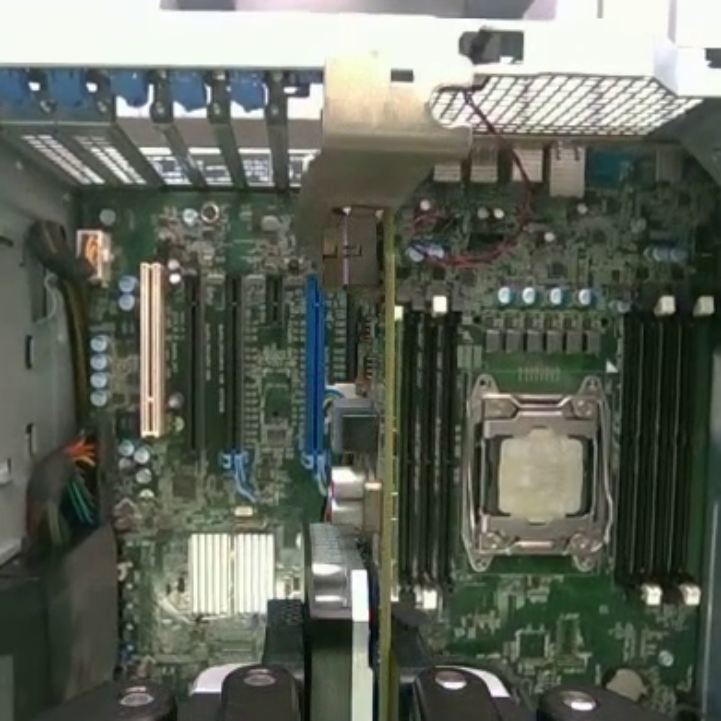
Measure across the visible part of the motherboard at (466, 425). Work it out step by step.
True size ≈ 31.4 cm
Opposite edges: (92, 419), (705, 430)
Apparent size = √((705 - 92)² + (430 - 419)²) = 613 px
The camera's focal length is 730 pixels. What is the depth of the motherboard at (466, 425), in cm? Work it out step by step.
Depth = focal length · true size / apparent size = 730 · 31.4 / 613 = 37.4 cm
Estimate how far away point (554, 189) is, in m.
0.340
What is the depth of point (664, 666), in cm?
38.5
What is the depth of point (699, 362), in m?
0.373
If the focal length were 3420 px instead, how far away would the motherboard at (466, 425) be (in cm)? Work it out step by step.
Depth = focal length · true size / apparent size = 3420 · 31.4 / 613 = 175.2 cm
